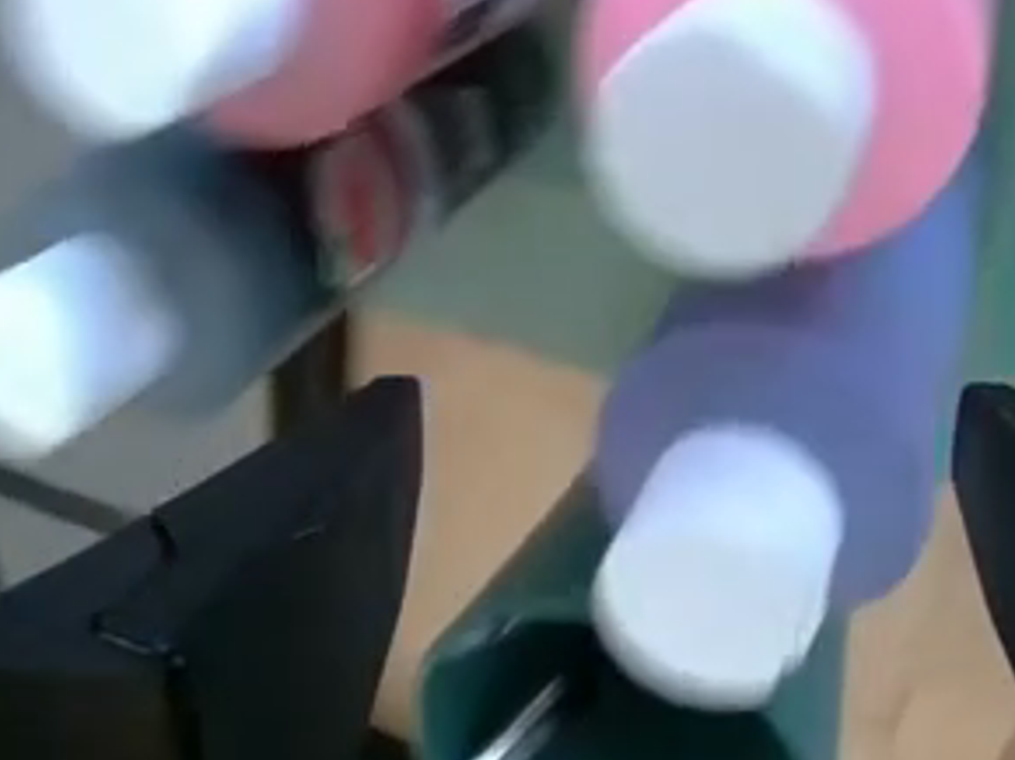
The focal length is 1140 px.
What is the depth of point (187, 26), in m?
0.135
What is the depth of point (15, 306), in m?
0.170
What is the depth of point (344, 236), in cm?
20.8
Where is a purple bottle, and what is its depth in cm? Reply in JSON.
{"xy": [768, 453], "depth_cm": 14.2}
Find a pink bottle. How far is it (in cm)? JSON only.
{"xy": [785, 33], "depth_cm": 11.5}
